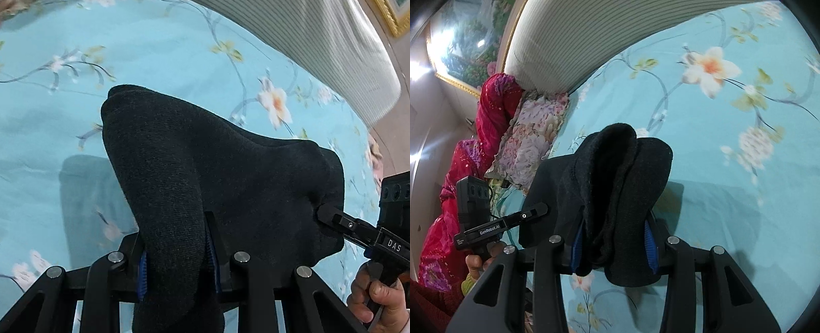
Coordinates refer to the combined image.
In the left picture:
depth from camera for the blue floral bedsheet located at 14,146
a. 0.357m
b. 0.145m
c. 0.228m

b

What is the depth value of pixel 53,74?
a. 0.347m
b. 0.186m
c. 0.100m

b

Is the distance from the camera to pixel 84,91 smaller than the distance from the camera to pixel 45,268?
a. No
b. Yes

a

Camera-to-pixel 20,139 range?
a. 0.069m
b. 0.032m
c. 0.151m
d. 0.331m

c

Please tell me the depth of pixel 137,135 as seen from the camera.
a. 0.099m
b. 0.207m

a

